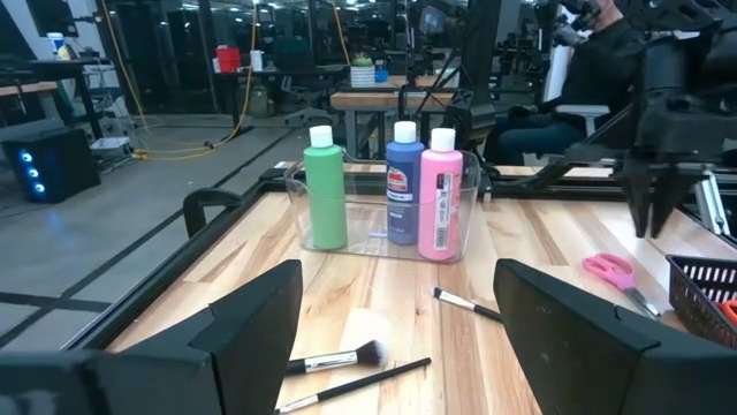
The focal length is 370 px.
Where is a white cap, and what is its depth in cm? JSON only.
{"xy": [443, 134], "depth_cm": 42.1}
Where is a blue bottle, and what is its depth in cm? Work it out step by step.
Pixel: (405, 150)
Endpoints: (398, 244), (407, 121)
Span in pixels = sqrt((407 - 398)^2 + (244 - 121)^2) = 123 px
Physical span: about 15.7 cm
Distance = focal length * physical span / span in pixels = 370 * 15.7 / 123 = 47.2 cm
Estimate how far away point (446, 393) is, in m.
0.306
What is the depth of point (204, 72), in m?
4.596
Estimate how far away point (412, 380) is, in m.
0.319
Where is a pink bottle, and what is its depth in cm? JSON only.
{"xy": [441, 166], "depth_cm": 42.0}
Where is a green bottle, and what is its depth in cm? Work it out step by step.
Pixel: (324, 153)
Endpoints: (321, 126), (329, 247)
Span in pixels = sqrt((329 - 321)^2 + (247 - 126)^2) = 121 px
Physical span: about 16.3 cm
Distance = focal length * physical span / span in pixels = 370 * 16.3 / 121 = 49.8 cm
